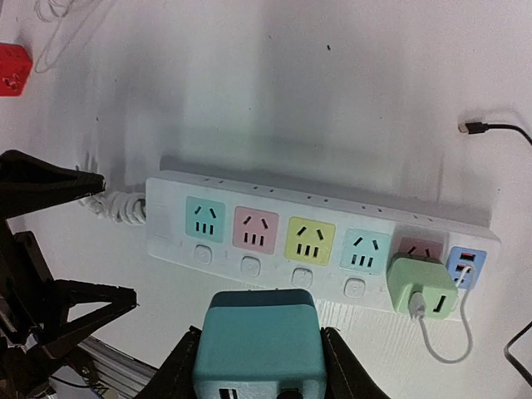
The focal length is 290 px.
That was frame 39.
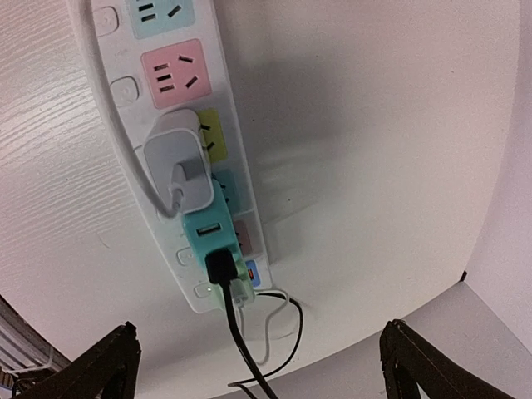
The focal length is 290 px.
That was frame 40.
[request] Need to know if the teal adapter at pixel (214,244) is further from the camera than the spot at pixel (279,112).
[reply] No.
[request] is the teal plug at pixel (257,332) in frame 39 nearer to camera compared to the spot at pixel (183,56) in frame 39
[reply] Yes.
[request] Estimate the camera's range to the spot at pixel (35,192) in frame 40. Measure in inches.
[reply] The camera is 6.7 inches from the spot at pixel (35,192) in frame 40.
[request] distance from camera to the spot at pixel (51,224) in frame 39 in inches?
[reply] 13.3 inches from the camera.
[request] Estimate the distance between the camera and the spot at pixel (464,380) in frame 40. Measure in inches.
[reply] The depth is 2.0 inches.
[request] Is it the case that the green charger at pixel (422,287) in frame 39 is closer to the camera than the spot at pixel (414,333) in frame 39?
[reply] Yes.
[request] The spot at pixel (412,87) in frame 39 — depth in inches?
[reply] Depth: 7.4 inches.
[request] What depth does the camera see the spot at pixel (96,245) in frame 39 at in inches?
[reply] Roughly 12.3 inches.
